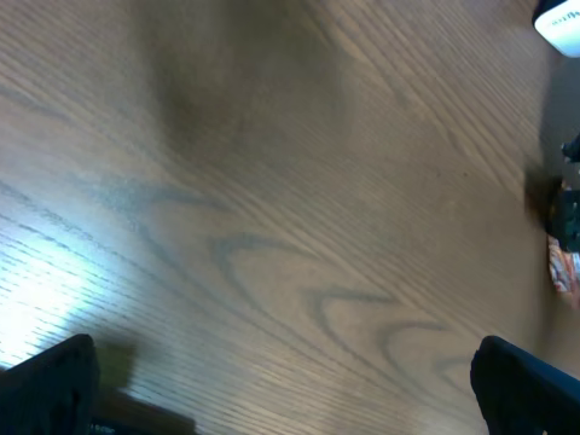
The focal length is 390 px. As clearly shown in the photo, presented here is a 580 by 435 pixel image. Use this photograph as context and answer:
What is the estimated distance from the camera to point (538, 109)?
0.486 meters

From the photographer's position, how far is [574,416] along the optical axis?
0.064 meters

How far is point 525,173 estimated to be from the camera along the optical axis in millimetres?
489

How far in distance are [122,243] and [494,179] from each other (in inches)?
16.38

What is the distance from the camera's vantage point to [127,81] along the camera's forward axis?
1.009 ft

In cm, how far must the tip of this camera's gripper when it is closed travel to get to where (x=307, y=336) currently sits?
31.4

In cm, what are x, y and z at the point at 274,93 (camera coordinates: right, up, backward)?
(-1.4, 11.2, -35.5)

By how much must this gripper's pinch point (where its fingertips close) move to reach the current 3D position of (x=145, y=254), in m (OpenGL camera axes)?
(-0.119, 0.003, -0.233)

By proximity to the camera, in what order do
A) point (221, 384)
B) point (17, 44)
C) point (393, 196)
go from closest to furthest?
1. point (17, 44)
2. point (221, 384)
3. point (393, 196)

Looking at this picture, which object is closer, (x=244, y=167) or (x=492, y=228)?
(x=244, y=167)

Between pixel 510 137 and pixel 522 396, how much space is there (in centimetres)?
47.1

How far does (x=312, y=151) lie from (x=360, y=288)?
152 mm

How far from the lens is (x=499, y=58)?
45.3 cm

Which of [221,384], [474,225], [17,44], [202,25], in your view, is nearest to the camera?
[17,44]

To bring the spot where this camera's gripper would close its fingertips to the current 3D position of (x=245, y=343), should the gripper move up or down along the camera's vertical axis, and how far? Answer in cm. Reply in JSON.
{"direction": "down", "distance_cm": 8.6}

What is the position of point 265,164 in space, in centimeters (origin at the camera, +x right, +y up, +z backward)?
(-2.3, 4.8, -35.9)

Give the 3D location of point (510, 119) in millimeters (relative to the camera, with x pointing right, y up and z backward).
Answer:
(263, 118, -470)

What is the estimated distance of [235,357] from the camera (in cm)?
36.9

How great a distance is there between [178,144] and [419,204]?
0.262 m

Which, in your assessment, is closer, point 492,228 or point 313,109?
point 313,109

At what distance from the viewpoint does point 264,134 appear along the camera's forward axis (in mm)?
355

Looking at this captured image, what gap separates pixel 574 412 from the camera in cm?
6.4

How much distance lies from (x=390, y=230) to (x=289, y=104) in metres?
0.170

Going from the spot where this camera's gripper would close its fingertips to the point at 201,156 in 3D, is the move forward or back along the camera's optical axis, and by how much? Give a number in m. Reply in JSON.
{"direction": "forward", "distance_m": 0.241}

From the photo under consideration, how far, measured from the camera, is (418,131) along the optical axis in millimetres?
420

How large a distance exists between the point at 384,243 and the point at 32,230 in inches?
12.75

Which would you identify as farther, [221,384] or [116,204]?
[221,384]
